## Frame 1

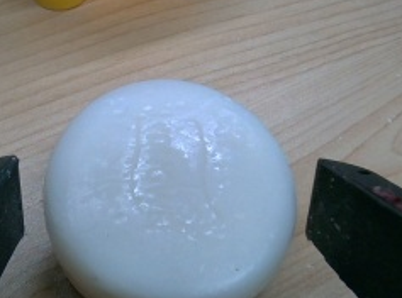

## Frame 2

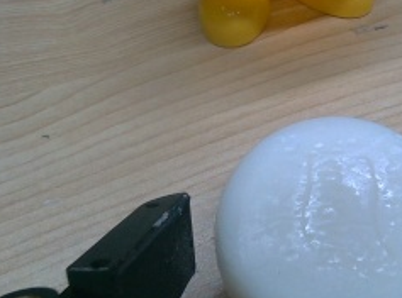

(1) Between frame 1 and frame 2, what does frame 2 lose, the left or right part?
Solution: right
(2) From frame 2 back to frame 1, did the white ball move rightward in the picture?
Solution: no
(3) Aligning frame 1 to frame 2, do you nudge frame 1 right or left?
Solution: right
